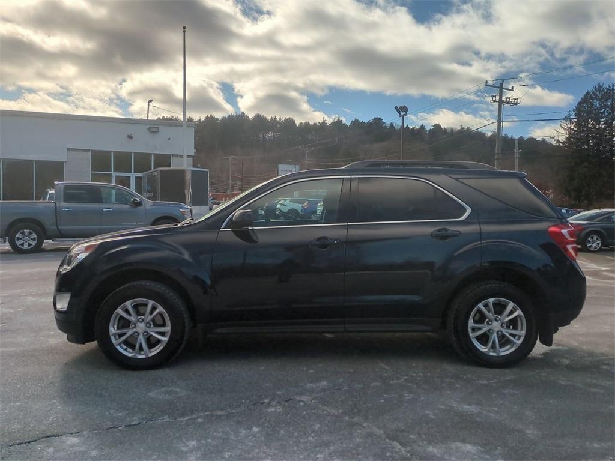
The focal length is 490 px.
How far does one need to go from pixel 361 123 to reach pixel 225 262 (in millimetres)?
56806

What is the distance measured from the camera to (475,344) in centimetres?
426

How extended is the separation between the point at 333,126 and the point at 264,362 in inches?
2336

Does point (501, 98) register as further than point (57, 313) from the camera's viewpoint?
Yes

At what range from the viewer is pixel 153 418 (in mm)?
3281

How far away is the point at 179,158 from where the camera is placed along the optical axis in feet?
93.1

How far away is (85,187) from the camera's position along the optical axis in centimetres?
1270

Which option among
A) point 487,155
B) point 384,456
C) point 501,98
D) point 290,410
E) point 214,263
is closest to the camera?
point 384,456

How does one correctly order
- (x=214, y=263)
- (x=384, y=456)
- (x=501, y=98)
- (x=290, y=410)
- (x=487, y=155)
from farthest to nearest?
(x=487, y=155) → (x=501, y=98) → (x=214, y=263) → (x=290, y=410) → (x=384, y=456)

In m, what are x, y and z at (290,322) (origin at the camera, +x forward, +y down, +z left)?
(4.22, 0.80, 0.15)

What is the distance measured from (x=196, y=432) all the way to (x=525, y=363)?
3.07m

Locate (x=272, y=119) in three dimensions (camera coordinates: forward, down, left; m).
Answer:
(70.31, -16.04, 5.09)

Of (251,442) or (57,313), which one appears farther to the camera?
(57,313)

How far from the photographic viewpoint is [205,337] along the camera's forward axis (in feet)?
14.5

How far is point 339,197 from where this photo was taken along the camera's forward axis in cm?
441

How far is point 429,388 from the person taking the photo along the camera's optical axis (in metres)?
3.85

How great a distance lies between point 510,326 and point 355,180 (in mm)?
1885

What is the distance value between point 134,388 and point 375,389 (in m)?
1.88

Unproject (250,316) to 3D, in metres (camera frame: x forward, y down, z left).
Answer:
(4.18, 0.74, 0.49)

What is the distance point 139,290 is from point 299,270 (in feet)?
4.45

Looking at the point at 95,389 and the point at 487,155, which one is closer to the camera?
the point at 95,389

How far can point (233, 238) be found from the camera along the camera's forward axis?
4.22m

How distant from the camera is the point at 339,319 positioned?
4.24 metres
